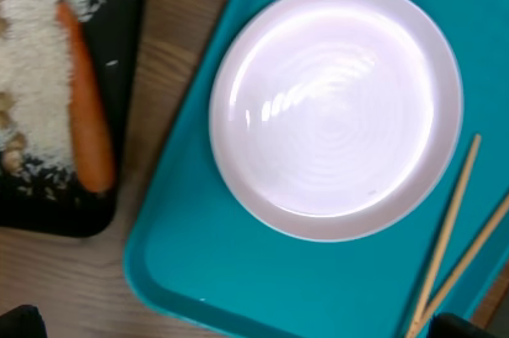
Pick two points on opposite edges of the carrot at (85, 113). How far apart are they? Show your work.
True size: about 12.6 cm
Edge pixels: (66, 3), (100, 192)
Apparent size = sqrt((100 - 66)^2 + (192 - 3)^2) = 192 px
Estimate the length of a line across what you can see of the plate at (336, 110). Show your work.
True size: about 19.2 cm
Edge pixels: (210, 111), (461, 111)
Apparent size = 461 - 210 = 251 px
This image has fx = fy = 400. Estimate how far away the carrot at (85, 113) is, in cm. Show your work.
Distance from the camera = focal length * true size / apparent size = 400 * 12.6 / 192 = 26.2 cm
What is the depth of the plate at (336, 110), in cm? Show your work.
Distance from the camera = focal length * true size / apparent size = 400 * 19.2 / 251 = 30.6 cm
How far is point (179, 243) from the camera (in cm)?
32.4
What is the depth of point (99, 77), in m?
0.283
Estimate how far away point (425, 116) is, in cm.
31.3
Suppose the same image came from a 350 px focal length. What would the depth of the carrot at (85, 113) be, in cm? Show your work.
Distance from the camera = focal length * true size / apparent size = 350 * 12.6 / 192 = 23.0 cm
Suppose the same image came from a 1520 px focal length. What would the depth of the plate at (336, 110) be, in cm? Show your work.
Distance from the camera = focal length * true size / apparent size = 1520 * 19.2 / 251 = 116.3 cm
